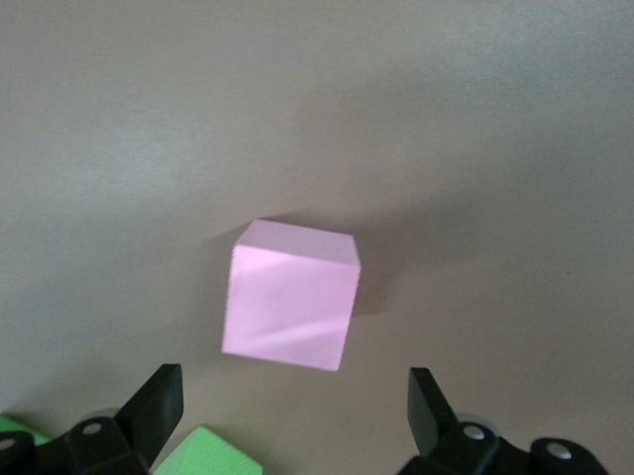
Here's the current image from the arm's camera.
- What move in the plane perpendicular to the gripper's axis makes the tool tip face the bright green block at pixel (203, 454) head-on?
- Left by 2.8 inches; down by 3.7 inches.
- For this frame, decide whether the end effector is aligned with the deep pink block at pixel (293, 279) to within 1 inch. Write 1 for yes and 0 for no.
- 0
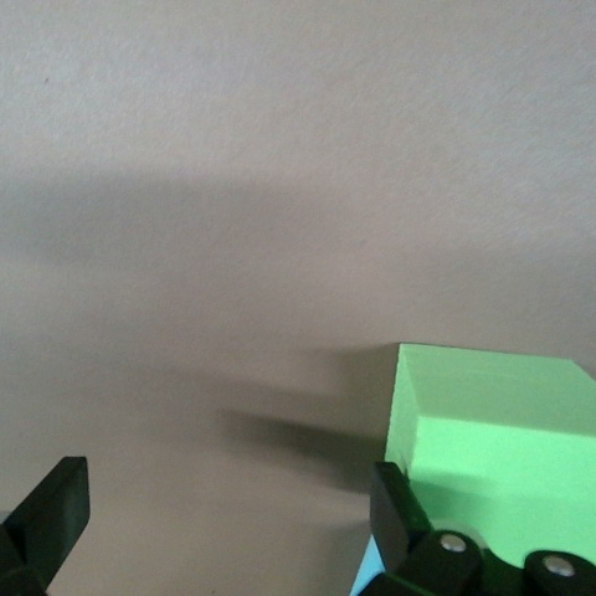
- What move in the plane perpendicular to the gripper's axis makes the tool tip face the bright green block at pixel (514, 447) head-on?
- Right by 3.0 inches; up by 1.1 inches.
